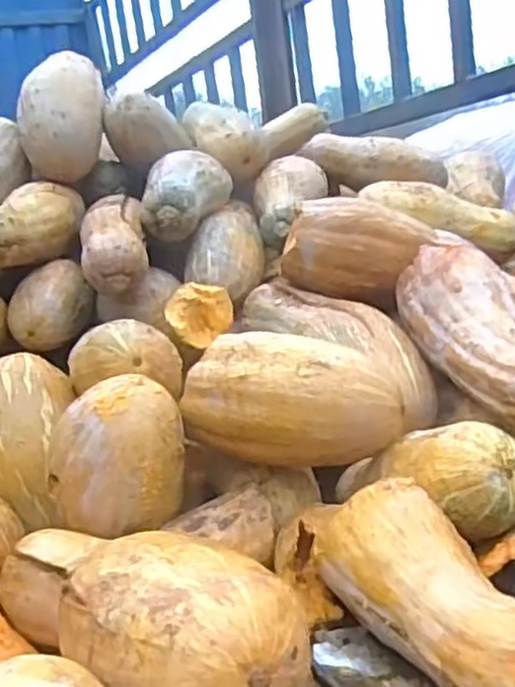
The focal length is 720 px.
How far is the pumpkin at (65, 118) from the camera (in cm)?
117.4
